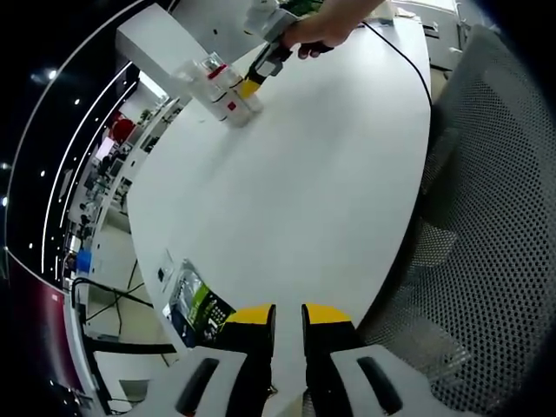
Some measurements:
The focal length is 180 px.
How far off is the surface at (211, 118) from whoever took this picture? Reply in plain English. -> Estimated at 448 mm.
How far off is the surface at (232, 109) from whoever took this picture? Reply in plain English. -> Estimated at 297 mm.
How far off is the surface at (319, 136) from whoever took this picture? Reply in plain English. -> Estimated at 225 mm.
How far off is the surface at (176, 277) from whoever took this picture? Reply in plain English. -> Estimated at 246 mm.
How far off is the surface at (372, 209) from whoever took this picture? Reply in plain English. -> Estimated at 159 mm.
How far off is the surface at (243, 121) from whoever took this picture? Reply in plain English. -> Estimated at 327 mm.
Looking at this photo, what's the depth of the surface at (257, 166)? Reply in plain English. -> Somewhere near 254 mm.
